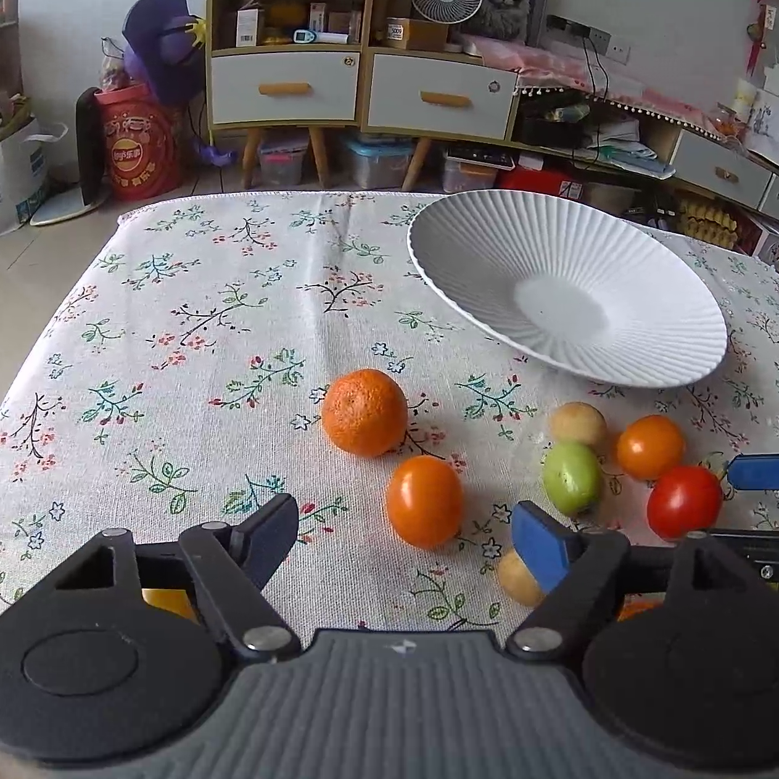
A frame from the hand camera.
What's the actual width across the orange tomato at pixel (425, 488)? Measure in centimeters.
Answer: 2.8 cm, roughly.
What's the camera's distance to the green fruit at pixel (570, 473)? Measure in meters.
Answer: Looks like 0.180 m.
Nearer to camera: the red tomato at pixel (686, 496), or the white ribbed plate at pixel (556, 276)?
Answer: The red tomato.
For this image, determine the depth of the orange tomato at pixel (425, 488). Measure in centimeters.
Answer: Around 16.4 cm.
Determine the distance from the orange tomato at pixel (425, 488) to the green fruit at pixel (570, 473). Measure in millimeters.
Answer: Straight line: 63 mm.
